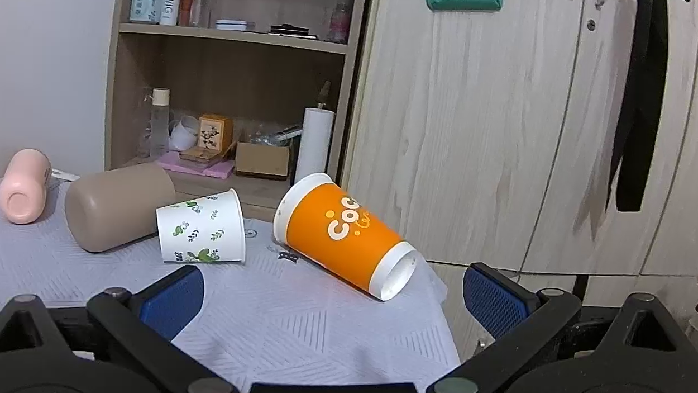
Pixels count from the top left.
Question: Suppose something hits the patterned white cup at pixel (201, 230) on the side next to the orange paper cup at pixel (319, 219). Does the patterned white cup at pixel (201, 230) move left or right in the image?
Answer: left

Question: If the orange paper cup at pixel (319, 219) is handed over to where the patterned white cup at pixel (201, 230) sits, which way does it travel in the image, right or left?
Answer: left

